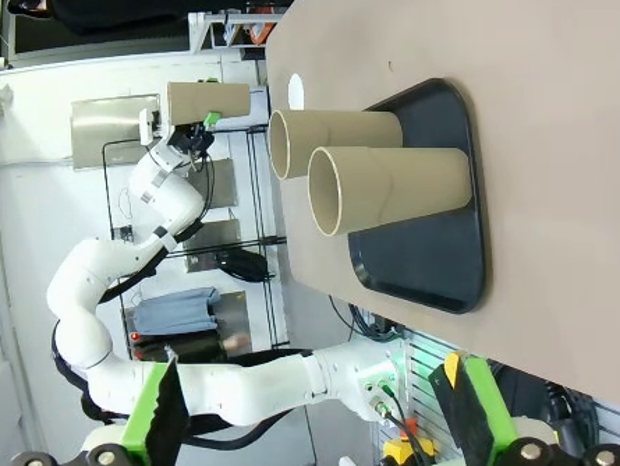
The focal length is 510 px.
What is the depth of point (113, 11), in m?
2.175
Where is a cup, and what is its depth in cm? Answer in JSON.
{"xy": [362, 189], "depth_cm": 45.1}
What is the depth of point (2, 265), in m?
3.721
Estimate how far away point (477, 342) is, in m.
0.536
